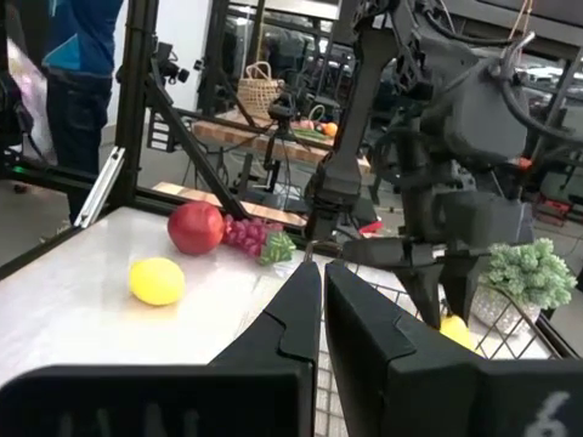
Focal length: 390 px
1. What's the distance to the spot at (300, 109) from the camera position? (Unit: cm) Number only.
171.7
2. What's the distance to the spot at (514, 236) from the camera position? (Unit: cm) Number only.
30.2
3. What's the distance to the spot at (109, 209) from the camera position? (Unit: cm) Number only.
67.6
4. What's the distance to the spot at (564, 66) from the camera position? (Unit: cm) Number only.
420.1
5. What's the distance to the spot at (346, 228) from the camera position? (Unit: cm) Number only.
70.5
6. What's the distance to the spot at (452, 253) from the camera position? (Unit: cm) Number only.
33.5
